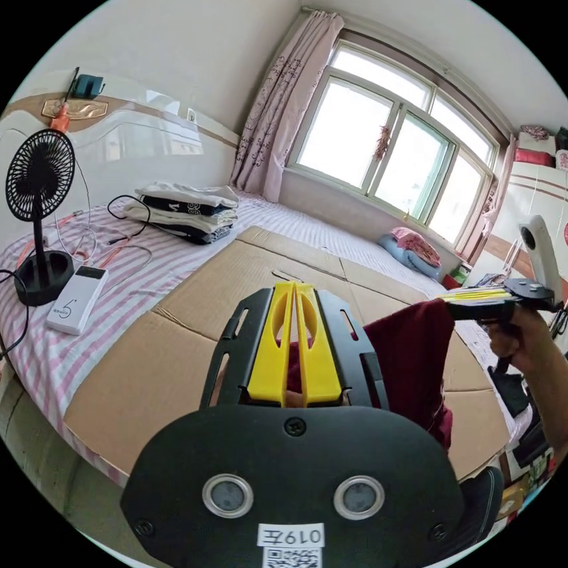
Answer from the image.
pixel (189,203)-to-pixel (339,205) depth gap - 167 cm
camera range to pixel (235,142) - 182 cm
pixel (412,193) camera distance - 241 cm
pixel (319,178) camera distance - 224 cm
